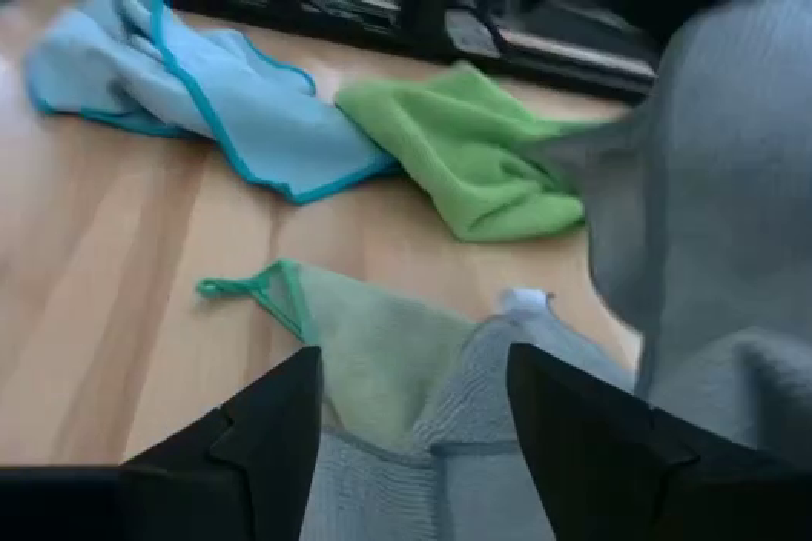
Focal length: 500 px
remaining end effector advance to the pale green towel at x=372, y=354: 8.6 cm
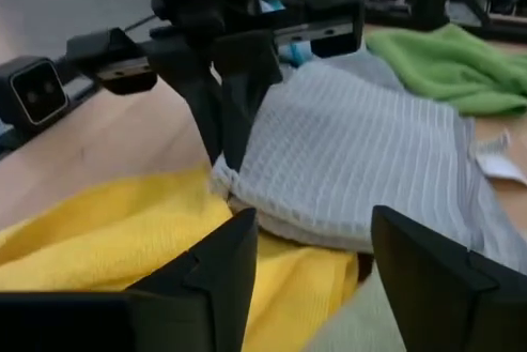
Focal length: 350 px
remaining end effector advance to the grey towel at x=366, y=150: 13.3 cm
